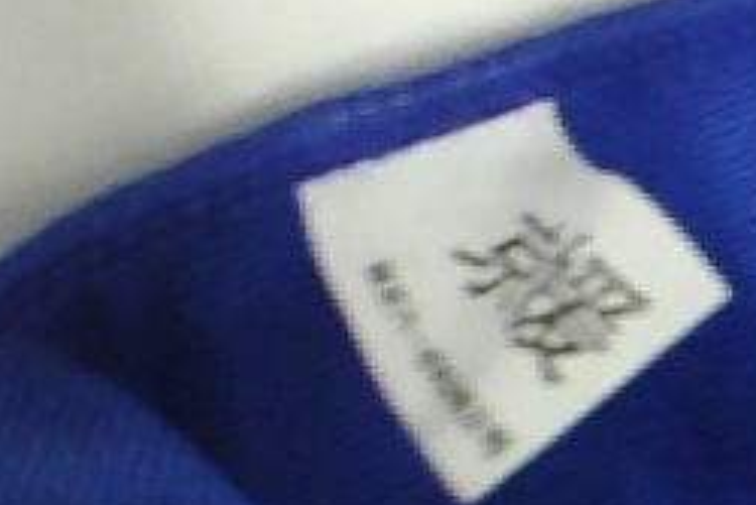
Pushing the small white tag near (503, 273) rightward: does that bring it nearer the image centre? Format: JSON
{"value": "no"}
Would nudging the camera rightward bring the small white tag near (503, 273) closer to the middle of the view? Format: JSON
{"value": "yes"}
